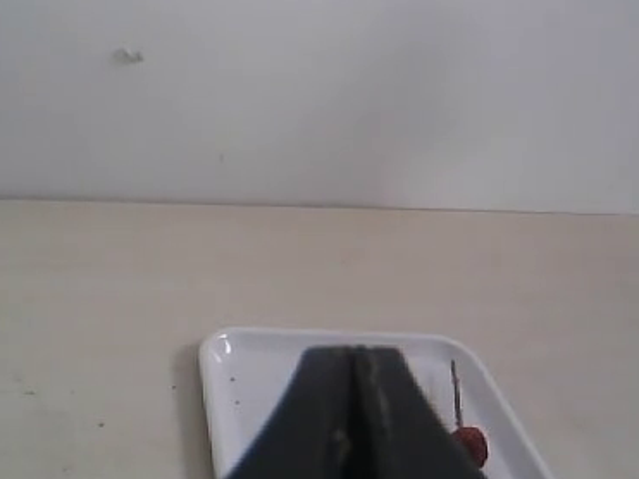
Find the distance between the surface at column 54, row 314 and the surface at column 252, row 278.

The surface at column 54, row 314 and the surface at column 252, row 278 are 0.149 m apart.

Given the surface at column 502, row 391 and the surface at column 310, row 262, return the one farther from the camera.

Looking at the surface at column 502, row 391 and the surface at column 310, row 262, the one further back is the surface at column 310, row 262.

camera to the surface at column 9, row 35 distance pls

In camera coordinates, the surface at column 9, row 35 has a depth of 0.608 m.

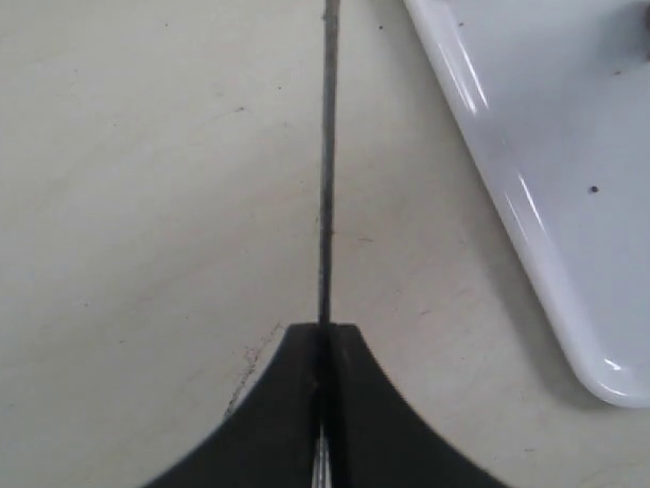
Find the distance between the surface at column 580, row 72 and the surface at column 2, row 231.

The surface at column 580, row 72 and the surface at column 2, row 231 are 0.298 m apart.

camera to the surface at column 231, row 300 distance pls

In camera coordinates, the surface at column 231, row 300 has a depth of 0.267 m.

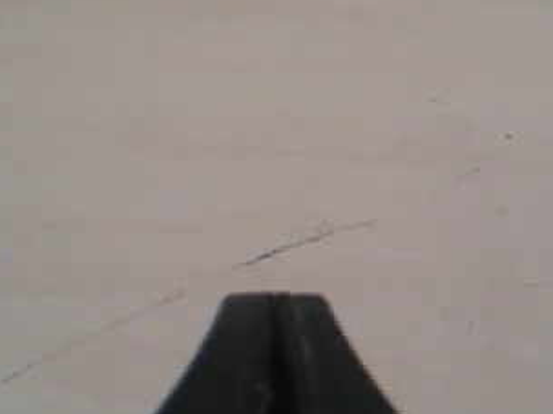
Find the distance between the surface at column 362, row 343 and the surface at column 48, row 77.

The surface at column 362, row 343 and the surface at column 48, row 77 are 0.233 m apart.

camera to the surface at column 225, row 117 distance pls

In camera coordinates, the surface at column 225, row 117 has a depth of 0.457 m.

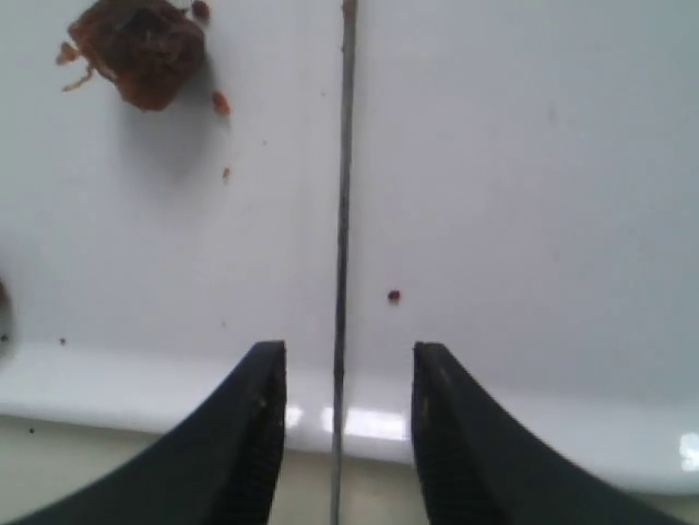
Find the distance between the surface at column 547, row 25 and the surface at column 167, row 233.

The surface at column 547, row 25 and the surface at column 167, row 233 are 0.108 m apart.

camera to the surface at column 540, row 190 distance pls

In camera coordinates, the surface at column 540, row 190 has a depth of 0.131 m.

